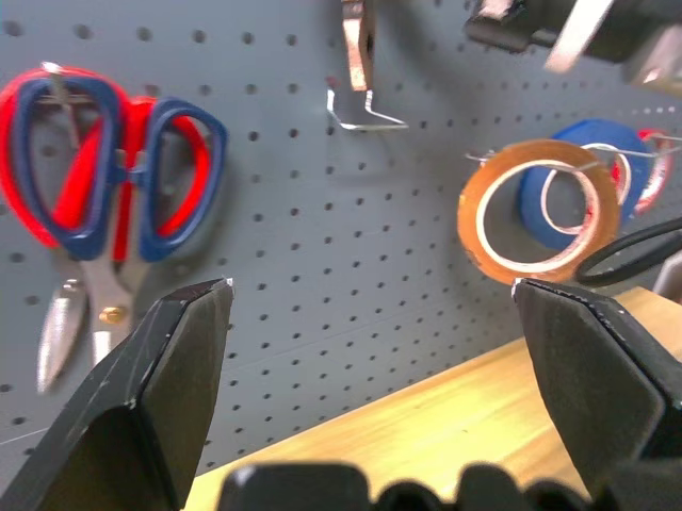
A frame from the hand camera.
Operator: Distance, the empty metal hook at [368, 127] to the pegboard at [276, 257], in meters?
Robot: 0.11 meters
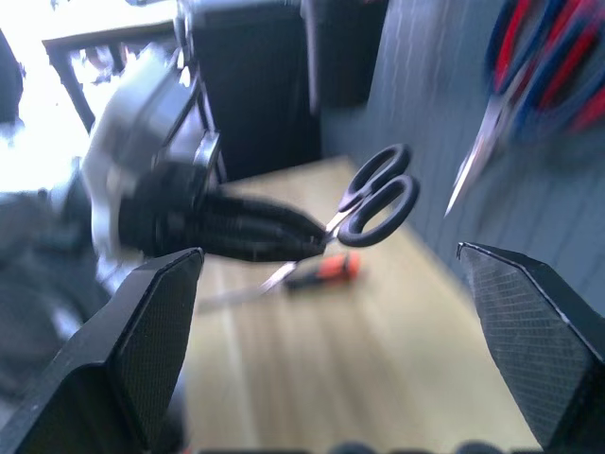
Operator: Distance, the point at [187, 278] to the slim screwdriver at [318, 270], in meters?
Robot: 0.33 meters
